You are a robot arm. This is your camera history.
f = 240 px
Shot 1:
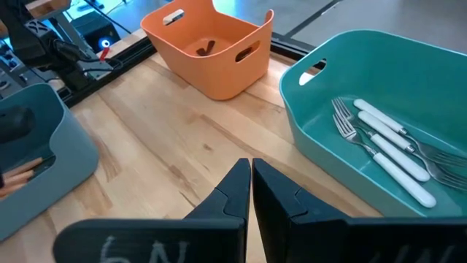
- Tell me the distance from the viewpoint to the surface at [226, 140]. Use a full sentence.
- The photo places the surface at [226, 140] at a depth of 16.4 inches.
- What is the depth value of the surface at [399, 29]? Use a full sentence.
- Relative to the camera, the surface at [399, 29] sits at a depth of 73.7 inches.
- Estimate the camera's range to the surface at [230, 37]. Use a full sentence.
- The surface at [230, 37] appears at a camera distance of 22.9 inches.
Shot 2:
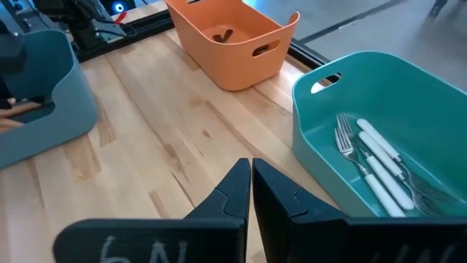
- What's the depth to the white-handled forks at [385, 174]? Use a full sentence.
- The distance from the camera to the white-handled forks at [385, 174] is 13.4 inches.
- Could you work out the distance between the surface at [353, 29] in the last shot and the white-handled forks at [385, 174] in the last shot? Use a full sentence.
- Going straight from the surface at [353, 29] in the last shot to the white-handled forks at [385, 174] in the last shot covers 91.6 inches.
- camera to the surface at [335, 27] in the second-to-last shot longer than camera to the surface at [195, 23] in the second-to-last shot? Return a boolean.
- true
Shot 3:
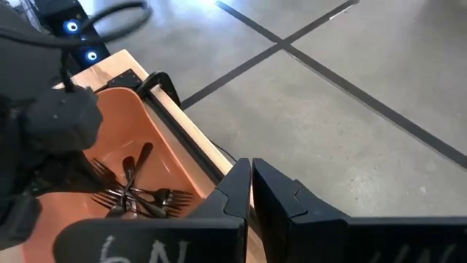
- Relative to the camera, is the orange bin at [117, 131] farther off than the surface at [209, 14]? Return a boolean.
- false
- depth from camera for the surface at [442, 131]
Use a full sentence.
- From the lens, the surface at [442, 131] is about 51.8 inches away.
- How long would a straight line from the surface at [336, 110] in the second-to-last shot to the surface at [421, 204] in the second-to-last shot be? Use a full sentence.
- The segment joining the surface at [336, 110] in the second-to-last shot and the surface at [421, 204] in the second-to-last shot has a length of 7.0 inches.
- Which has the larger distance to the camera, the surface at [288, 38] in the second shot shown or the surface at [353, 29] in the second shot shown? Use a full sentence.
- From the camera's viewpoint, the farther of the surface at [288, 38] in the second shot shown and the surface at [353, 29] in the second shot shown is the surface at [353, 29] in the second shot shown.
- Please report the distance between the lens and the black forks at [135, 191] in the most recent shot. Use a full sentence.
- The photo places the black forks at [135, 191] in the most recent shot at a depth of 15.4 inches.
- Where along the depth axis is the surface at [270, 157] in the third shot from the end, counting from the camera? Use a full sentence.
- The depth at the surface at [270, 157] in the third shot from the end is 14.9 inches.
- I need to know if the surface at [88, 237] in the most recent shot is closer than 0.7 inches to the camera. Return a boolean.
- false
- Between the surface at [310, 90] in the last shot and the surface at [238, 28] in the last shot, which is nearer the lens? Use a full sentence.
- In the depth comparison of the surface at [238, 28] in the last shot and the surface at [310, 90] in the last shot, the closer one is the surface at [310, 90] in the last shot.
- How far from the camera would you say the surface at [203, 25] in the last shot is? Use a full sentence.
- From the lens, the surface at [203, 25] in the last shot is about 83.8 inches away.
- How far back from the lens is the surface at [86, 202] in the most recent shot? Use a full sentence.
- Measured from the camera, the surface at [86, 202] in the most recent shot is 15.2 inches away.
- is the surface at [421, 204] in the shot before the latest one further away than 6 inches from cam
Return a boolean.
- true
